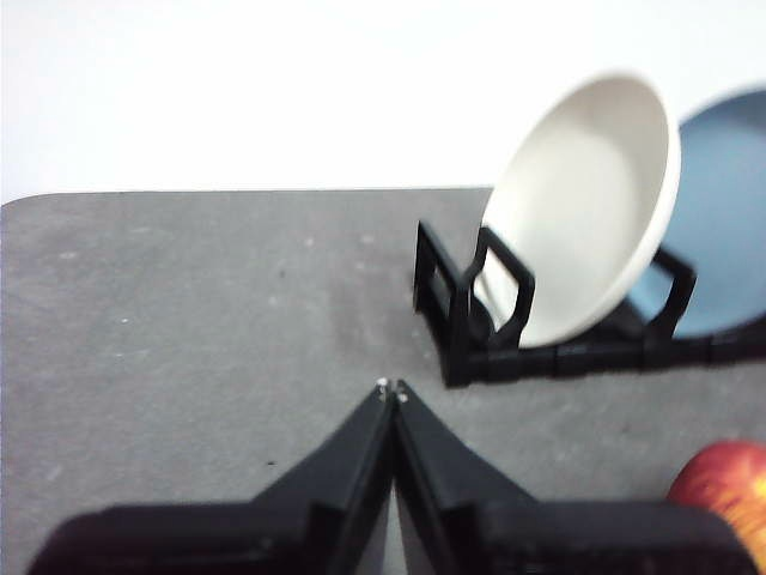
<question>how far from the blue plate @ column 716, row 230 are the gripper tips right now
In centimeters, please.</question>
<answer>40.3</answer>
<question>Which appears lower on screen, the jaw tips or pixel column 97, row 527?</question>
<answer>pixel column 97, row 527</answer>
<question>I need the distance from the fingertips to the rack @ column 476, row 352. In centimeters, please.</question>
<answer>25.7</answer>
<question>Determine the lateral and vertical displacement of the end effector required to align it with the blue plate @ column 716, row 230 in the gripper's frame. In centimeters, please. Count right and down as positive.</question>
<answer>(25.7, 3.7)</answer>
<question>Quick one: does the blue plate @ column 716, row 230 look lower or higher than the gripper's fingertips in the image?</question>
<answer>higher</answer>
